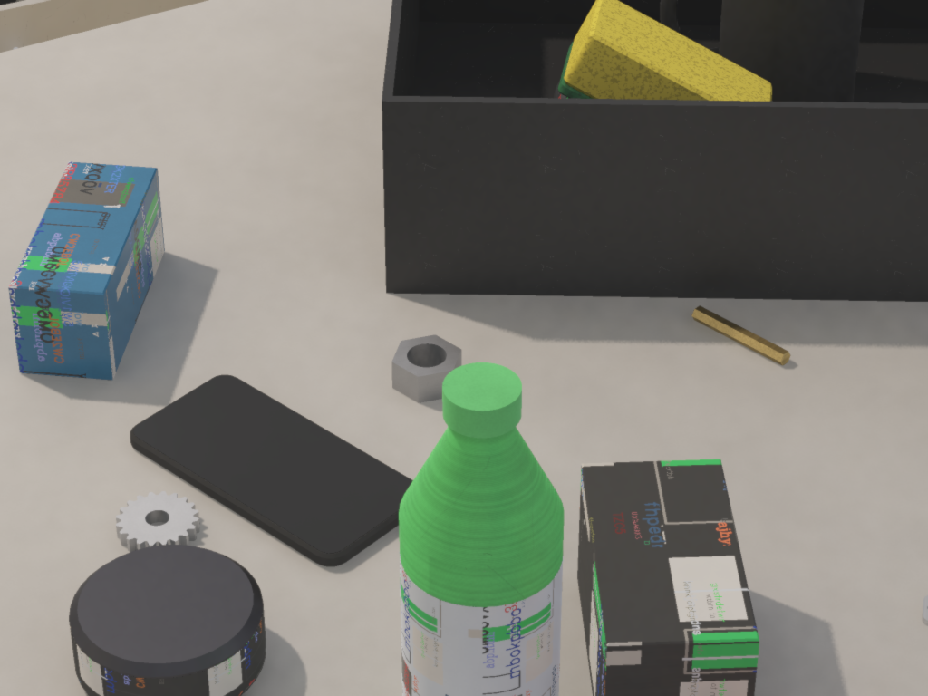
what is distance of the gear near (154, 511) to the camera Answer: About 117 centimeters from the camera.
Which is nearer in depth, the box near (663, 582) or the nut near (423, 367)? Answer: The box.
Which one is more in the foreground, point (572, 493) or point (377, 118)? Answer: Point (572, 493) is closest.
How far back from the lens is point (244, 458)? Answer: Depth: 121 centimeters.
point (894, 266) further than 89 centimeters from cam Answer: Yes
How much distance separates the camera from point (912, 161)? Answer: It's roughly 127 centimeters from the lens.
